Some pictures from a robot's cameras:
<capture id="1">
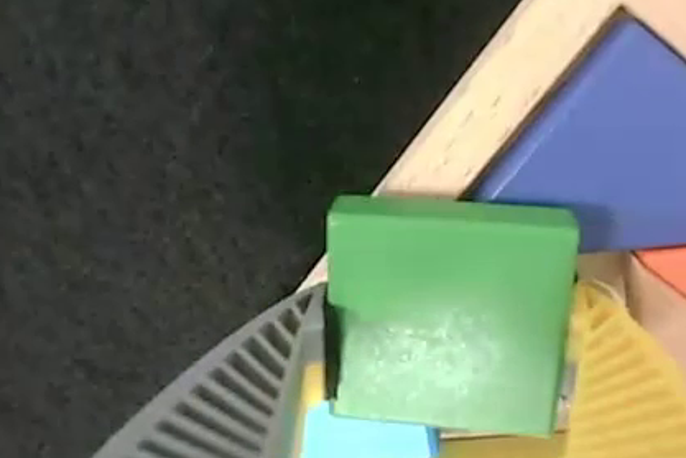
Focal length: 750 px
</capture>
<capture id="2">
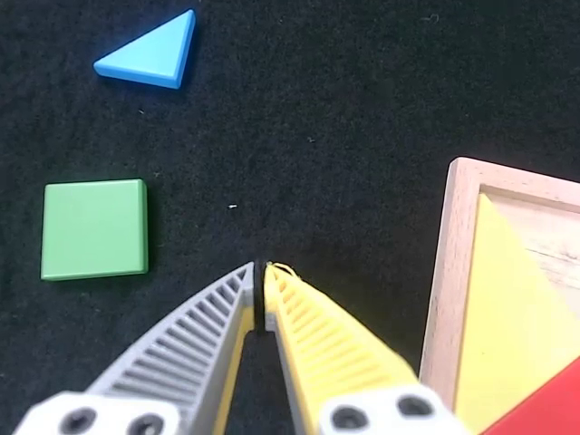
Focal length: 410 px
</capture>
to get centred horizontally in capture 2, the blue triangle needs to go right.
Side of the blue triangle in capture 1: right.
